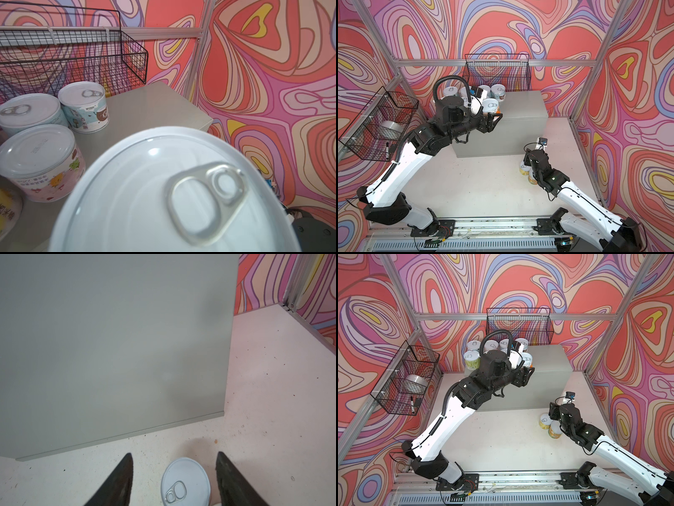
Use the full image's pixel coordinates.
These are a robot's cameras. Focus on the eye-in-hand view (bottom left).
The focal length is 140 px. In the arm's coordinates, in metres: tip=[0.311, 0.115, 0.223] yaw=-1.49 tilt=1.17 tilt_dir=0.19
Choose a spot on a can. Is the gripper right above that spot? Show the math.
Can: pixel (186, 481)
Going straight down, the gripper lands at: (196, 483)
Gap right in the picture ≈ -0.016 m
Gap up in the picture ≈ 0.003 m
Picture right, in the arm's axes = (cos(yaw), sin(yaw)) = (cos(-1.49), sin(-1.49)) = (0.081, -0.997)
Picture up, in the arm's axes = (-sin(yaw), cos(yaw)) = (0.997, 0.081)
Move = gap right × picture right + gap up × picture up = -0.016 × (0.081, -0.997) + 0.003 × (0.997, 0.081) = (0.002, 0.016) m
Target = tip + move = (0.311, 0.115) + (0.002, 0.016) = (0.313, 0.131) m
Length of the move = √(0.002² + 0.016²) = 0.016 m
Lined up (within 0.02 m)? 0.016 < 0.02, so yes
